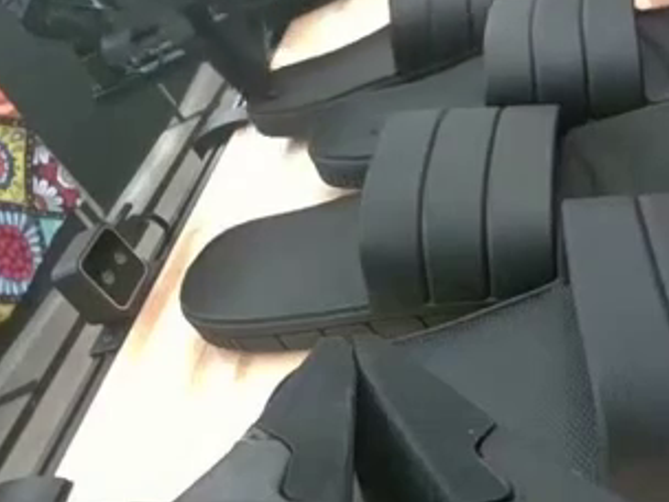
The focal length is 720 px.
The spot at (251, 397) nearer to the lens than the spot at (665, 203)? no
depth from camera for the spot at (399, 247)
Use a full sentence. The picture puts the spot at (399, 247) at a depth of 27.2 centimeters.
Along the viewing direction, how far away is the spot at (476, 241)? Use a full sentence. The spot at (476, 241) has a depth from the camera of 26.5 centimeters.
Find the depth of the spot at (472, 329). Use a full sentence. The picture puts the spot at (472, 329) at a depth of 26.0 centimeters.
What distance is the spot at (207, 417) from the camera at? Use a full sentence. The z-distance from the camera to the spot at (207, 417) is 33.1 centimeters.
Please report the distance between the lens and the spot at (304, 64). Use a full sentence. Seen from the camera, the spot at (304, 64) lies at a depth of 52.7 centimeters.
How far are the spot at (476, 241) and the spot at (304, 64) from each other? Use a full sentence. Measured point to point, the spot at (476, 241) and the spot at (304, 64) are 30.3 centimeters apart.
Please determine how far apart the spot at (665, 203) and the spot at (207, 417) are. Use a full sentence. A string stretched from the spot at (665, 203) to the spot at (207, 417) would measure 21.4 centimeters.
